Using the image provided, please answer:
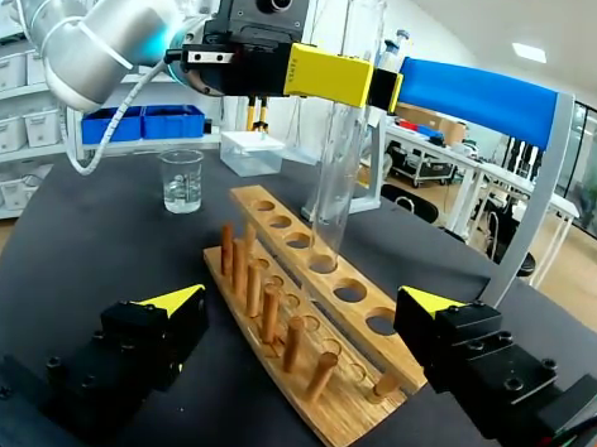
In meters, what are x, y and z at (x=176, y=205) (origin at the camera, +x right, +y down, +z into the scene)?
(-0.179, -0.024, 0.362)

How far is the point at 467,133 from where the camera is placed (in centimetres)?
473.2

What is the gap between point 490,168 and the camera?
4.566ft

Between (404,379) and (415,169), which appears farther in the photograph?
(415,169)

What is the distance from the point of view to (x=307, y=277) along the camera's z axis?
0.173 metres

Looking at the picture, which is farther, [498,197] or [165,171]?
[498,197]

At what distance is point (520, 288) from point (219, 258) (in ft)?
1.430

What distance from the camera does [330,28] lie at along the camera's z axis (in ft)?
7.355

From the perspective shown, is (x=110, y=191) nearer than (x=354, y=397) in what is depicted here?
No

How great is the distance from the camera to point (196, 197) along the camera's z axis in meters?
0.379

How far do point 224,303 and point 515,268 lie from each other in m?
0.282

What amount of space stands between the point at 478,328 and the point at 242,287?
203 mm

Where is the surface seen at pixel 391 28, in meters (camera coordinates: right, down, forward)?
(1.208, -2.496, 2.612)

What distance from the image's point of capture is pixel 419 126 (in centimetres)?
191.9

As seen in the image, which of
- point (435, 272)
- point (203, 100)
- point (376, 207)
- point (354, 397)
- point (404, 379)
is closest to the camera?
point (404, 379)

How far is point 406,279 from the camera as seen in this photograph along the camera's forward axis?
31.2 centimetres

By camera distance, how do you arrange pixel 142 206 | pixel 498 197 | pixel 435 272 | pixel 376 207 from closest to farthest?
pixel 435 272 → pixel 142 206 → pixel 376 207 → pixel 498 197

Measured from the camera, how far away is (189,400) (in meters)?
0.151

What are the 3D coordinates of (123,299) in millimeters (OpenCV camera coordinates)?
(-171, 79, 214)

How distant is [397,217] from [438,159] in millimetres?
3239

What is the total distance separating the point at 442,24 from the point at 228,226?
16.074ft

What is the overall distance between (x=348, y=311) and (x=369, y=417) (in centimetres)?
8.9

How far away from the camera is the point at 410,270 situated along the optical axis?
33.0cm
